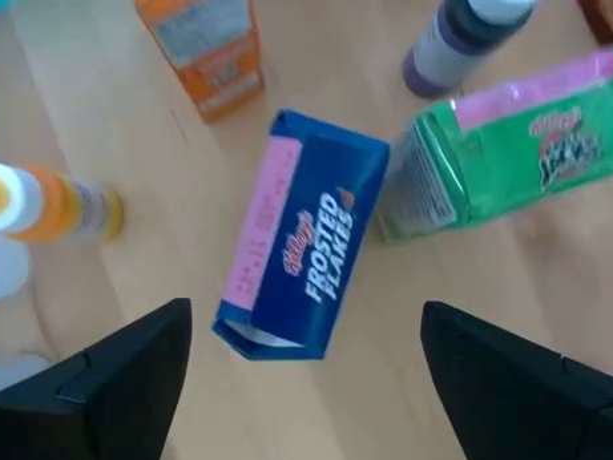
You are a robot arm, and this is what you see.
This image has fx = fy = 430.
### Which way along the image's horizontal axis does the yellow-capped orange bottle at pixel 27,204 need to go to meet the orange carton at pixel 204,32? Reply with left or right.
right

### Will the fingertips go beyond the yellow-capped orange bottle if the gripper is pushed forward 0.029 meters? Answer yes or no.
No

### Which vertical direction in the frame gets the yellow-capped orange bottle over to the orange carton at pixel 204,32?
up

